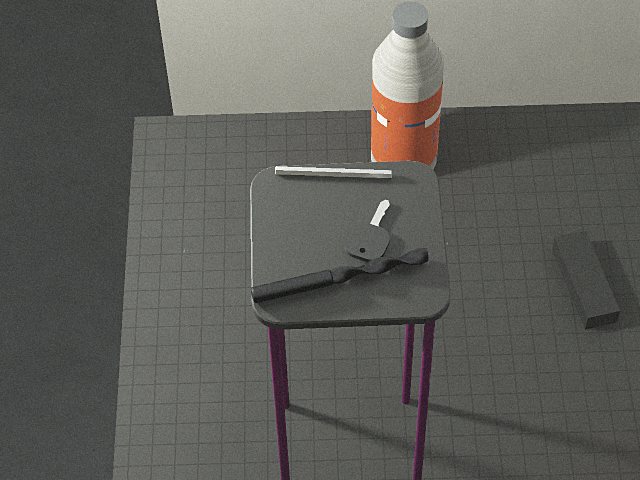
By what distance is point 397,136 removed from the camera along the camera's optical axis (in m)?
1.34

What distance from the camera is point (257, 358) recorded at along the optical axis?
1291 mm

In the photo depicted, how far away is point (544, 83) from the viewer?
1.92 m

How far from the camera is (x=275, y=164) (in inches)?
55.60

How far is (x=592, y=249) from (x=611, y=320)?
0.07m

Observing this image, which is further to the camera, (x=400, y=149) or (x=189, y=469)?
(x=400, y=149)

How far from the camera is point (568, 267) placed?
4.321 ft

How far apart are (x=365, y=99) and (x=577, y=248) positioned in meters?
0.66

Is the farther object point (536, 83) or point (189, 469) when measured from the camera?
point (536, 83)

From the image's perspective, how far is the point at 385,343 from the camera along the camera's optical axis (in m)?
1.30

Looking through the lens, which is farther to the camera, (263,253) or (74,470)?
(74,470)

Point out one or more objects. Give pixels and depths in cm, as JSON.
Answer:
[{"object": "key", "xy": [369, 237], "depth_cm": 97.6}, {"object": "block", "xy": [585, 280], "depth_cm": 130.9}]

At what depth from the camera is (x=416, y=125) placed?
1.33 metres

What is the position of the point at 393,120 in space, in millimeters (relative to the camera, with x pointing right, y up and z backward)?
(65, 105, -1326)

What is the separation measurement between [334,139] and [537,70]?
55.2 cm

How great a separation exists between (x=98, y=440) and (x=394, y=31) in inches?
40.59

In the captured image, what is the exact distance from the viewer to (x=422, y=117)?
52.06 inches

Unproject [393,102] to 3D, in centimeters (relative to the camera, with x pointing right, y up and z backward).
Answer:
(6.4, 12.0, -130.6)
